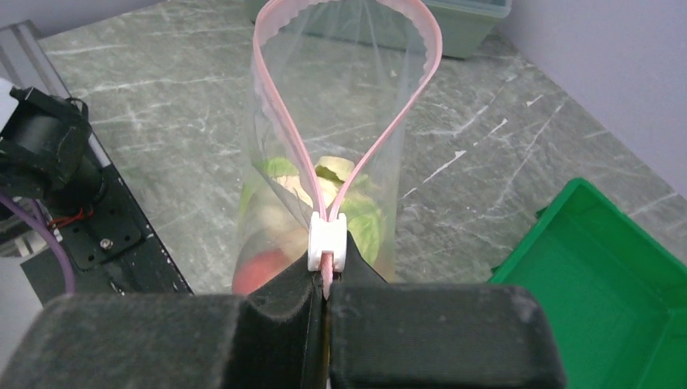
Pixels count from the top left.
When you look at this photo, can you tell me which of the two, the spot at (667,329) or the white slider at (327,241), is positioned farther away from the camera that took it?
That's the spot at (667,329).
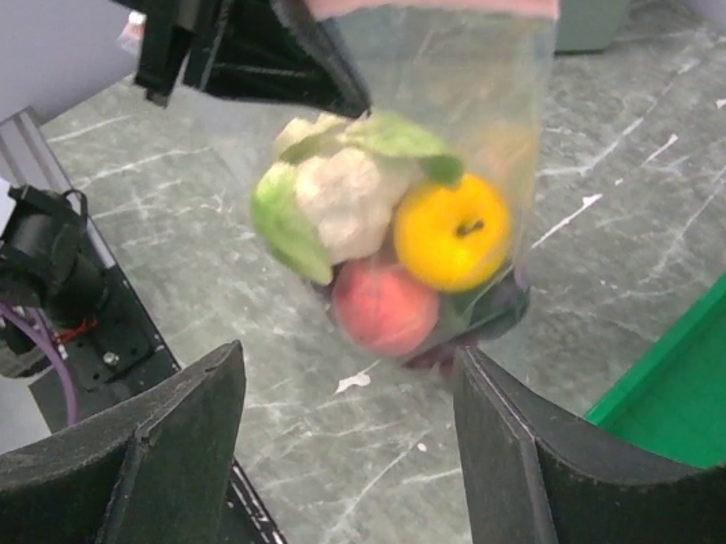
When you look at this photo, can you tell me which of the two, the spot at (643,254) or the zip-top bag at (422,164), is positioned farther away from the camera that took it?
That's the spot at (643,254).
